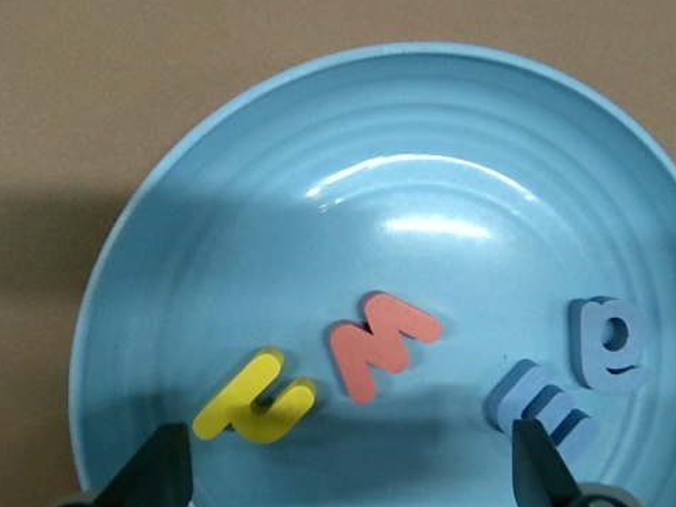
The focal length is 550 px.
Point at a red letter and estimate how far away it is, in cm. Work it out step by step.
Position in the image: (383, 343)
Edges: (340, 374), (414, 306)
Apparent span = √((414 - 340)² + (374 - 306)²) = 100 px
True span ≈ 3.1 cm
Distance = focal length × true span / apparent span = 550 × 3.1 / 100 = 17.1 cm
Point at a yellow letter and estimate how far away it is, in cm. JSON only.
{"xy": [236, 400], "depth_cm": 16.3}
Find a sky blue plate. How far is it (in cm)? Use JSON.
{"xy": [400, 143], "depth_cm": 16.9}
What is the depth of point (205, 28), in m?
0.166
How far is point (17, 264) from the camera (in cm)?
16.1
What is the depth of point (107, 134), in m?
0.163
